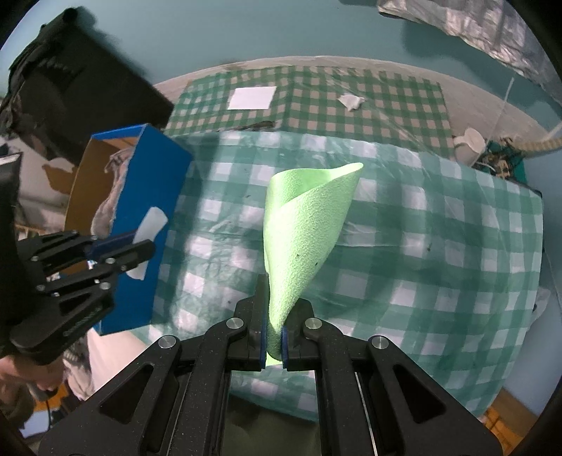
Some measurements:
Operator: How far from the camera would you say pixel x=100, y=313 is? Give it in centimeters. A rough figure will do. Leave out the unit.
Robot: 9
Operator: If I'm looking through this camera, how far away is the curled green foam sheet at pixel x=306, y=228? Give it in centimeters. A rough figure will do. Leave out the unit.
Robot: 9
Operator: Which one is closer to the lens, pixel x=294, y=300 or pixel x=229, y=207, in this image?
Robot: pixel x=294, y=300
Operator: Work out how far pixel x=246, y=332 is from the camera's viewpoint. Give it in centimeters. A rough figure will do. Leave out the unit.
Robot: 7
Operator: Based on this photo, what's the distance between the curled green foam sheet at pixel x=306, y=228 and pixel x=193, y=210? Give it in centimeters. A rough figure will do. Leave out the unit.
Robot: 26
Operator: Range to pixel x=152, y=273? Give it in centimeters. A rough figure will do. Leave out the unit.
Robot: 31
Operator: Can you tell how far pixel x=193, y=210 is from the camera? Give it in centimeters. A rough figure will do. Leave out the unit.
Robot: 32
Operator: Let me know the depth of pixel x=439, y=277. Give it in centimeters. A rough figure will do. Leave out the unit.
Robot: 20
